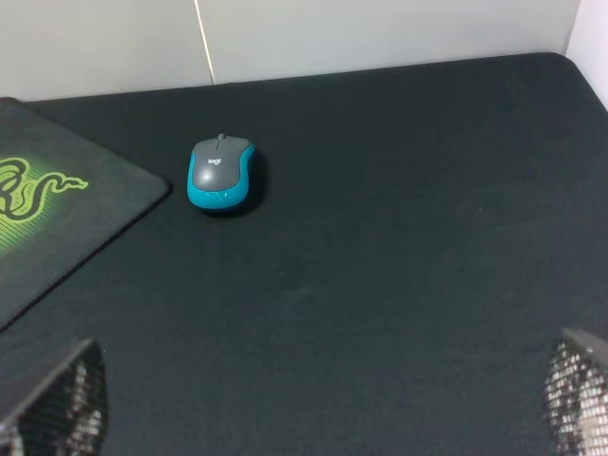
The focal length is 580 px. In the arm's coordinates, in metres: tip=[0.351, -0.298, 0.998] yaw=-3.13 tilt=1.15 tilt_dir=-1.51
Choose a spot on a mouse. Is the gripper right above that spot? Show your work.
Mouse: pixel (220, 161)
Spot straight below the gripper: below the picture
Error right in the picture ≈ -0.085 m
Error up in the picture ≈ 0.327 m
Picture right, in the arm's axes = (cos(yaw), sin(yaw)) = (cos(-3.13), sin(-3.13)) = (-1.000, -0.012)
Picture up, in the arm's axes = (-sin(yaw), cos(yaw)) = (0.012, -1.000)
Move = error right × picture right + error up × picture up = -0.085 × (-1.000, -0.012) + 0.327 × (0.012, -1.000) = (0.089, -0.326) m
New position = tip + move = (0.351, -0.298) + (0.089, -0.326) = (0.440, -0.624) m
Length of the move = √(0.089² + (-0.326)²) = 0.338 m
Lined up (within 0.02 m)? 0.338 ≥ 0.02, so no
